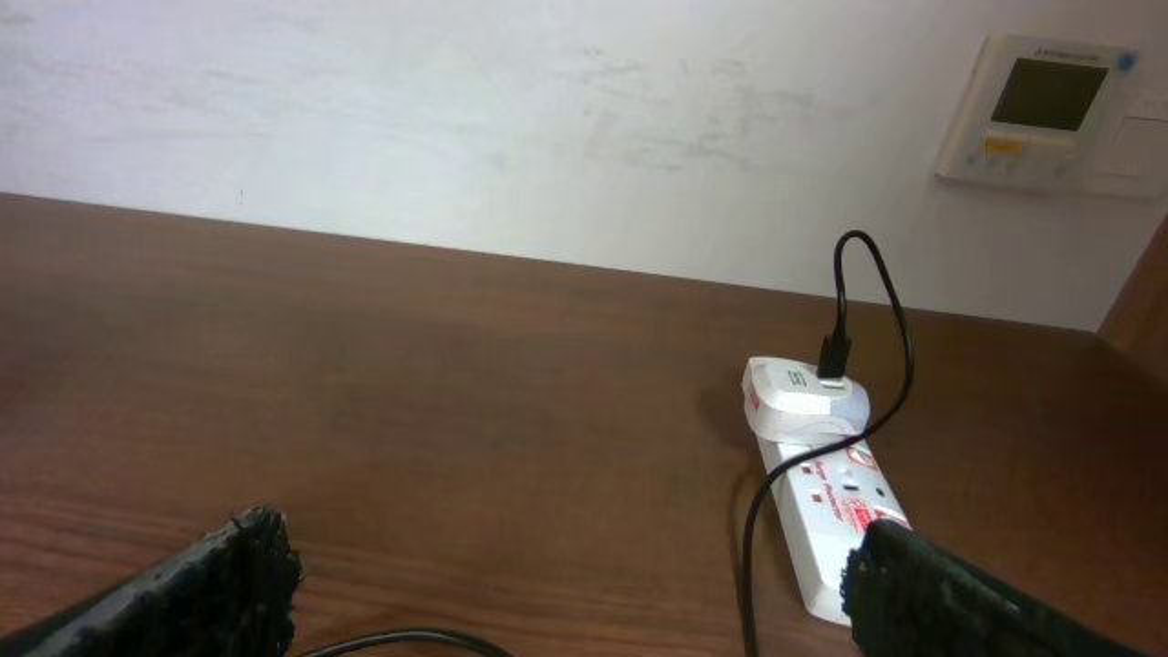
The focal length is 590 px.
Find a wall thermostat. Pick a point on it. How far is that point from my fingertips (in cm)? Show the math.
Where the fingertips would meet: at (577, 544), depth ≈ 9.5 cm
Wall thermostat: at (1044, 93), depth ≈ 52.2 cm
Forward = object depth − fingertip depth = 52.2 − 9.5 = 42.7 cm
Right of the fingertips ≈ 41.5 cm
Down from the fingertips ≈ -24.2 cm
Total distance = √(forward² + right² + down²) = √(42.7² + 41.5² + (-24.2)²) = 64.3 cm
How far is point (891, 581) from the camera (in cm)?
8.5
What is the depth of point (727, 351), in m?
0.507
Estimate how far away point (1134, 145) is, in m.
0.540
